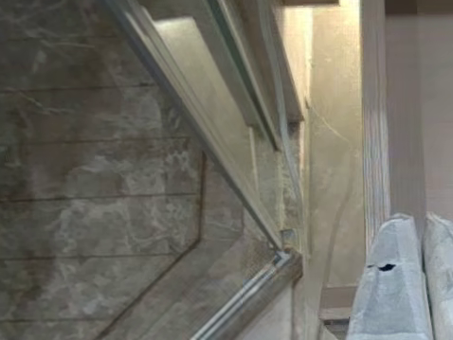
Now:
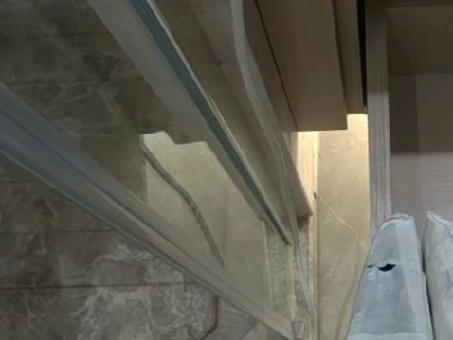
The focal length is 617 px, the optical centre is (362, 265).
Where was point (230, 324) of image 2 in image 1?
[215, 239]
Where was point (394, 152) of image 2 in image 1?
[389, 15]
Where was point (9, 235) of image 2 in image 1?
out of view
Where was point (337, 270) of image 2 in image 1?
[331, 183]
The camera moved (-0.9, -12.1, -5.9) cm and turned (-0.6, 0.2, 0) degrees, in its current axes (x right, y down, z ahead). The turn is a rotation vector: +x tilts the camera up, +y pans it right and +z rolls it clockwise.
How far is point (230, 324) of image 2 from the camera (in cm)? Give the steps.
Same point in image 1: (215, 239)
Lens distortion: small
Without the rotation = (215, 239) rotated by (0.6, -0.2, 0) degrees = (213, 232)
Disparity in y = 232 - 324 = -92 px
Pixels from centre = 232 - 265 = -33 px
Depth = (focal length × move down - pixels from centre × move ahead) / disparity = (617 × (-12.1) - (-33) × (-5.9)) / (-92) = (-7465.7 - 194.7) / (-92) = -7660.4 / (-92) = 83.3 cm
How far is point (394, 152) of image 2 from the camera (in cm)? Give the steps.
Same point in image 1: (389, 15)
Lens distortion: small
Without the rotation = (389, 15) rotated by (0.6, -0.2, 0) degrees = (387, 7)
Disparity in y = 7 - 152 = -145 px
Pixels from centre = 7 - 265 = -258 px
Depth = (focal length × move down - pixels from centre × move ahead) / disparity = (617 × (-12.1) - (-258) × (-5.9)) / (-145) = (-7465.7 - 1522.2) / (-145) = -8987.9 / (-145) = 62.0 cm
